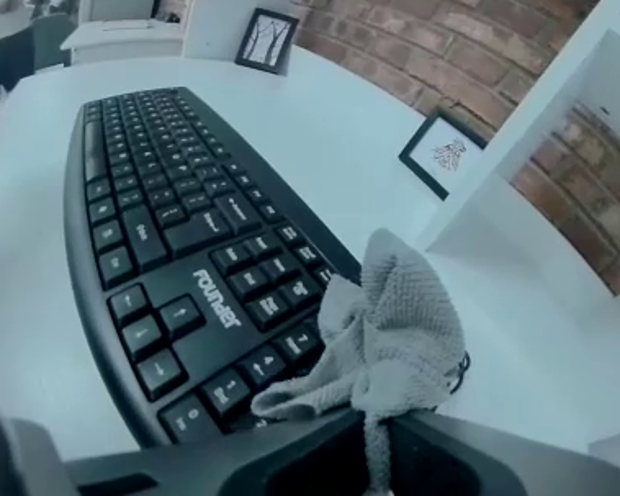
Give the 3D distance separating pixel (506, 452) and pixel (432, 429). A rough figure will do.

approximately 0.03 metres

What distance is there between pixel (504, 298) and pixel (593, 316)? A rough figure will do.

approximately 0.22 metres

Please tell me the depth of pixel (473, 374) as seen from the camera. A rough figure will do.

approximately 0.14 metres

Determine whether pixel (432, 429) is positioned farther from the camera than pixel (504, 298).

no

